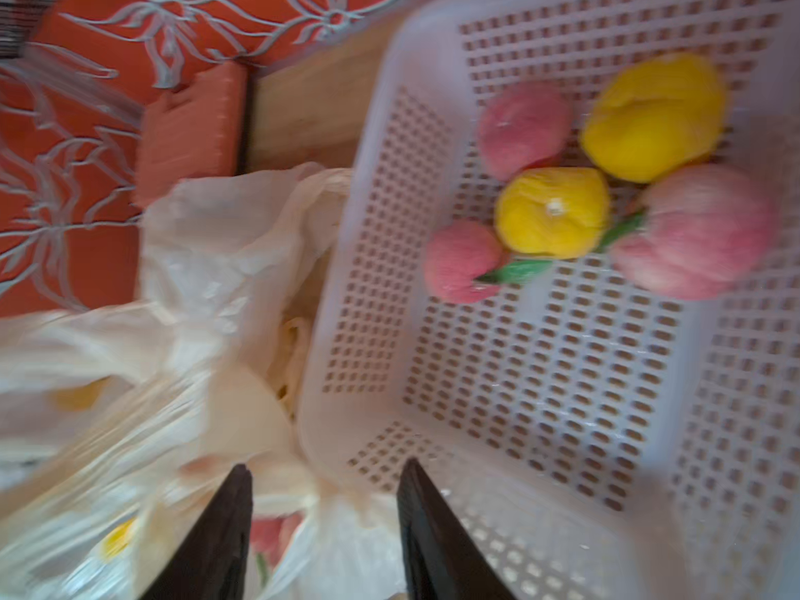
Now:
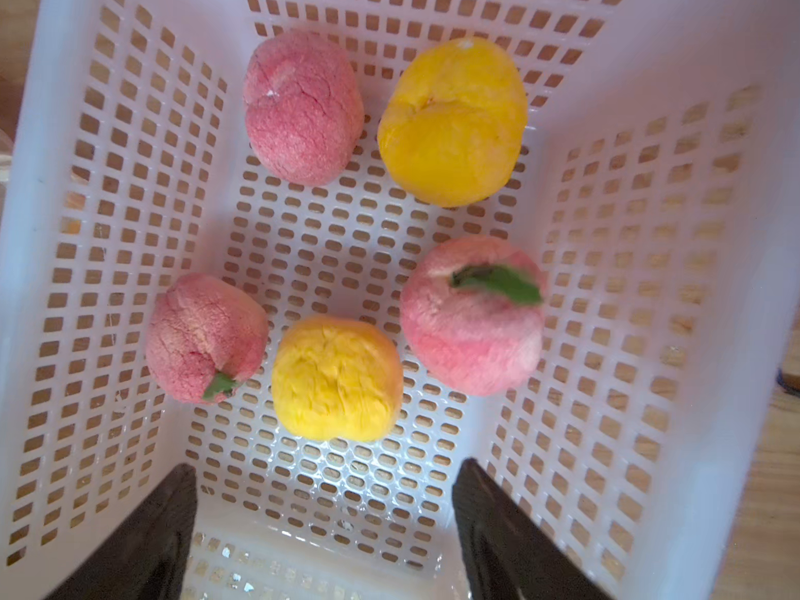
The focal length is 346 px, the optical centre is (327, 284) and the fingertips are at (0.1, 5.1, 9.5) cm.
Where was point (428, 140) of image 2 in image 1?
[631, 128]
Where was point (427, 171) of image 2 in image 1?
[631, 150]
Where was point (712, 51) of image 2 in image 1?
out of view
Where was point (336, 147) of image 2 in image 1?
[552, 146]
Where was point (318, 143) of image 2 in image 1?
[539, 146]
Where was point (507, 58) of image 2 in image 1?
[707, 60]
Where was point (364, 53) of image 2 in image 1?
[574, 85]
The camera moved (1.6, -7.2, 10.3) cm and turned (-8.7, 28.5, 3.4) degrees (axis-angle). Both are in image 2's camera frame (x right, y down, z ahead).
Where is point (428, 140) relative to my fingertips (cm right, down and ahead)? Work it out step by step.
Match in image 1: (631, 128)
Lens distortion: small, but non-square pixels can throw off triangulation
Depth by eye ≈ 15.2 cm
Right of the camera ≈ 4.4 cm
Down from the camera ≈ -5.9 cm
From the fingertips = (right, down, depth) - fingertips = (4.4, -5.9, 15.2) - (0.1, 5.1, 9.5) = (4.3, -11.0, 5.7) cm
Between the fingers? no
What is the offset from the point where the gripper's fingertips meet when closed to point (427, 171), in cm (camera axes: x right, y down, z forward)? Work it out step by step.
Match in image 1: (631, 150)
Lens distortion: small, but non-square pixels can throw off triangulation
Depth by eye ≈ 15.8 cm
Right of the camera ≈ 4.6 cm
Down from the camera ≈ -4.8 cm
From the fingertips = (right, down, depth) - fingertips = (4.6, -4.8, 15.8) - (0.1, 5.1, 9.5) = (4.5, -9.9, 6.3) cm
Between the fingers? no
